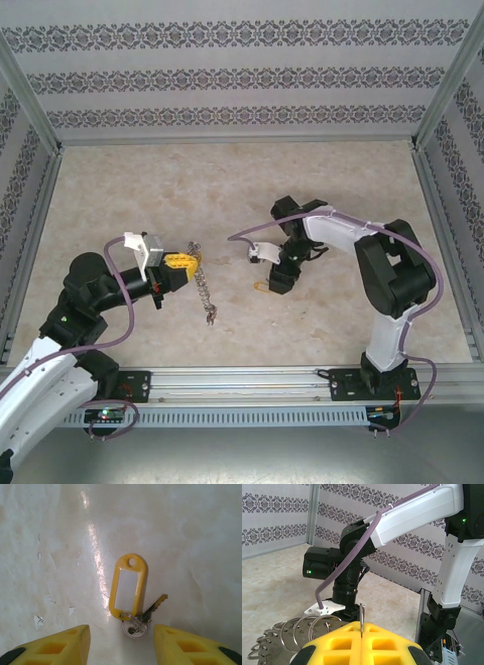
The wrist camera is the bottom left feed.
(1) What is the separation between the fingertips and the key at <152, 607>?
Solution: About 27 mm.
